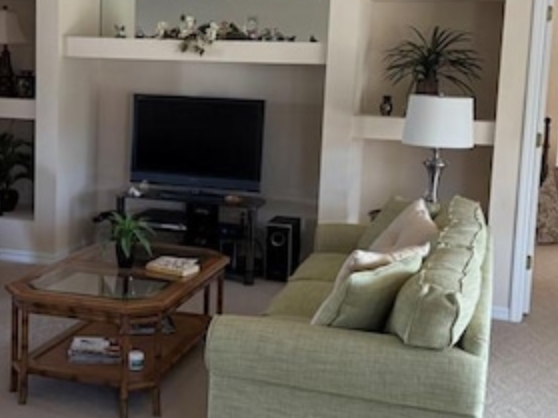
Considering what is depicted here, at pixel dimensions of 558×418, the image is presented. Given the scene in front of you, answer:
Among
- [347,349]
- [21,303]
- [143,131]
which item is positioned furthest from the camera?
[143,131]

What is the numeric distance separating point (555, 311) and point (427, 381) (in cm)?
320

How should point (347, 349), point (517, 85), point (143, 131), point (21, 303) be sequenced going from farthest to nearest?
point (143, 131)
point (517, 85)
point (21, 303)
point (347, 349)

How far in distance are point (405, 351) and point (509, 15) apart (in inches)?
120

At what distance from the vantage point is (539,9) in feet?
17.0

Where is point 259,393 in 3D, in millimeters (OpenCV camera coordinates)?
(-73, 612, 2938)

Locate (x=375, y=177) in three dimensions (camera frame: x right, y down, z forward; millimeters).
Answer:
(657, -229, 6159)

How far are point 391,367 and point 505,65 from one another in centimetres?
300

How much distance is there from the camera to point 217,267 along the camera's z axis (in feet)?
14.3

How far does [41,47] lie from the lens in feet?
19.4

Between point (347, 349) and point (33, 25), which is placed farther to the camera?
point (33, 25)

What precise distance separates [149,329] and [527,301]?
8.22 feet

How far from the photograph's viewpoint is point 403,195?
20.3 ft

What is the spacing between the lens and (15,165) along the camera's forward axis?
21.3ft

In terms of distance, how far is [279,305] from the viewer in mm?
3885

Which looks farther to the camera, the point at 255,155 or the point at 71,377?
the point at 255,155

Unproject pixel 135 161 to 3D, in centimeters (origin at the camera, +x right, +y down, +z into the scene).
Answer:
(-108, -36, 640)

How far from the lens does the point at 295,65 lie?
611 cm

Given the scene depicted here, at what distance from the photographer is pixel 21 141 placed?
6.56 m

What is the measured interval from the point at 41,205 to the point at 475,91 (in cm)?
312

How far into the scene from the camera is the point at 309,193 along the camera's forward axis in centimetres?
638

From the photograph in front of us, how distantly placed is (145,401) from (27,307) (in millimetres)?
683
